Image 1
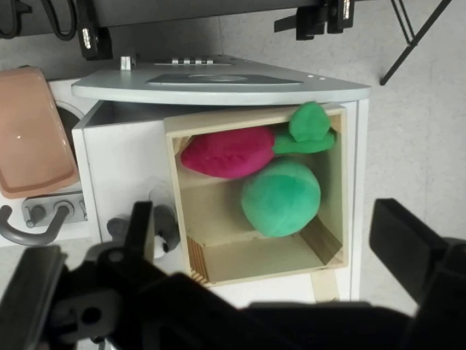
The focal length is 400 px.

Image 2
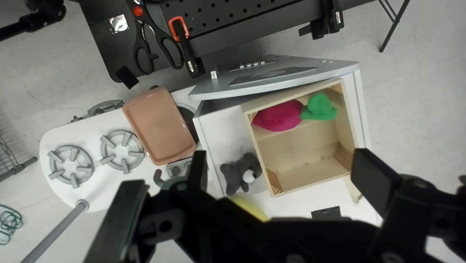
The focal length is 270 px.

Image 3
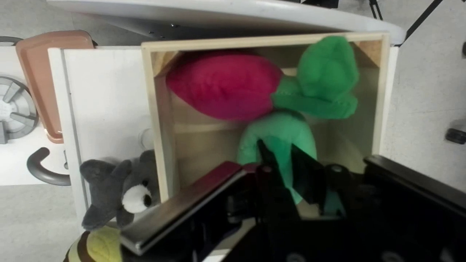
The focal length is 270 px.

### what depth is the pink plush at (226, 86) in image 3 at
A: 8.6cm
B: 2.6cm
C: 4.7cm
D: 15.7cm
D

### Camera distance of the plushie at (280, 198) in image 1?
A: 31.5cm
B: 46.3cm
A

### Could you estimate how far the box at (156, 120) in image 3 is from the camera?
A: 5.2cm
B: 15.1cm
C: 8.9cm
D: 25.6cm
B

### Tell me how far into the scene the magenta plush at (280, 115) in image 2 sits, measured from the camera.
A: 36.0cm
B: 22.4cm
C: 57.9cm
A

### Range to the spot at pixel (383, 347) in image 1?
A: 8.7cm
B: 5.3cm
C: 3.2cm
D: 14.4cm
A

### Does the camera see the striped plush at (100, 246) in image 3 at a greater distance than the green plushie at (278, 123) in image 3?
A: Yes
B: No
A

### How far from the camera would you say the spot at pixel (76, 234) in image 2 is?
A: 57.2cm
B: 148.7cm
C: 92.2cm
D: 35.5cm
B

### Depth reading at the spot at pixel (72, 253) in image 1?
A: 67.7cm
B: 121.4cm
B

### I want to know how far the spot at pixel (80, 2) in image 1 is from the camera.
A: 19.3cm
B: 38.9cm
B

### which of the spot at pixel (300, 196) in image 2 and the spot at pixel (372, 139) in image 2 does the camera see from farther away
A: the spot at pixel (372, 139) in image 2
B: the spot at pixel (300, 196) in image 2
A

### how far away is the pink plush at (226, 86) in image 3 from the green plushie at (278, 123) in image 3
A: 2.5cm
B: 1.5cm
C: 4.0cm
C

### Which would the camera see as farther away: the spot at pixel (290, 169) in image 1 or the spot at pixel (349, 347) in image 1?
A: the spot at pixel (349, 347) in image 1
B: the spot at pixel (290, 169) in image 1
B

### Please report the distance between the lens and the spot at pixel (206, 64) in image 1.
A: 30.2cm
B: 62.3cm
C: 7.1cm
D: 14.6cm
B

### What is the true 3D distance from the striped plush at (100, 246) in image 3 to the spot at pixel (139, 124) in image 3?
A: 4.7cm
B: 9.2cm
B

